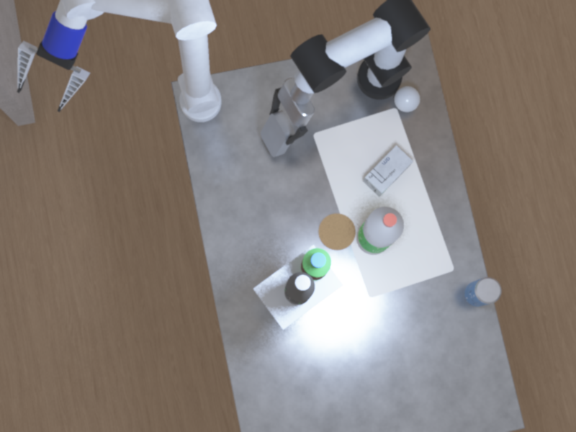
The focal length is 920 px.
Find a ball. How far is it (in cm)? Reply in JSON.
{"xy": [407, 99], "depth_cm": 239.1}
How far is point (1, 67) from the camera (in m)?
2.976
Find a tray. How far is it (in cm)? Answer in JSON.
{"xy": [277, 133], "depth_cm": 232.2}
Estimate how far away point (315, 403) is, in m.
2.325
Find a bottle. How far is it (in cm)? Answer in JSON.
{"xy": [380, 230], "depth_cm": 212.8}
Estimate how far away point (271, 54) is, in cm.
343.5
